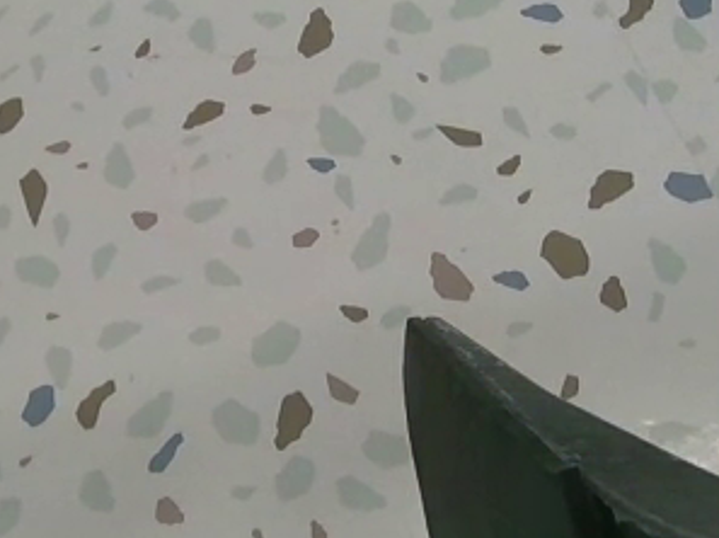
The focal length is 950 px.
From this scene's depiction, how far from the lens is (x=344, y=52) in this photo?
389 millimetres

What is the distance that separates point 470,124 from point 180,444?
0.16 metres

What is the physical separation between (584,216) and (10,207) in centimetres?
22.6

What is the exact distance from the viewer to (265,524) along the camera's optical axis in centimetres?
31.7

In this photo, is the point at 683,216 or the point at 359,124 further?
the point at 359,124

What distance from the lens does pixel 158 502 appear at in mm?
324

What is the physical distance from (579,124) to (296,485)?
0.549 ft

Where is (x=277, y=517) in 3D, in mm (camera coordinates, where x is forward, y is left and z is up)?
(318, 28, -81)

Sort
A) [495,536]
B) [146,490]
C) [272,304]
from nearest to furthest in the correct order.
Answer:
[495,536] < [146,490] < [272,304]

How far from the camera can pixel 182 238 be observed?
1.189 feet

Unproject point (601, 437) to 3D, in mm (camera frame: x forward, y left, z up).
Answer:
(101, -24, -17)

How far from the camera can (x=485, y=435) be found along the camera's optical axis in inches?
4.33

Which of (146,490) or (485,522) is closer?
(485,522)

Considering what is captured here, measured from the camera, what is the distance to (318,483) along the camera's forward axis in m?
0.32

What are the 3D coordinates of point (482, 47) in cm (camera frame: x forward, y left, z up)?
(38.1, -4.8, 8.9)

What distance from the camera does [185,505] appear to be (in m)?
0.32

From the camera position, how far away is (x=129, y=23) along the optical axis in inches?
16.12

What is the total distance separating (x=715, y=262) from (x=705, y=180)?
3.1cm

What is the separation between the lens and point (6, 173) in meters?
0.39

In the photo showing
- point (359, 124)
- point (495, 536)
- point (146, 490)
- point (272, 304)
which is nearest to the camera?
point (495, 536)

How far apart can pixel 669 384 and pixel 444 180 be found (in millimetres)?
104

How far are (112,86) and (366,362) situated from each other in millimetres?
167

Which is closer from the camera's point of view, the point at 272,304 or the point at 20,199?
the point at 272,304
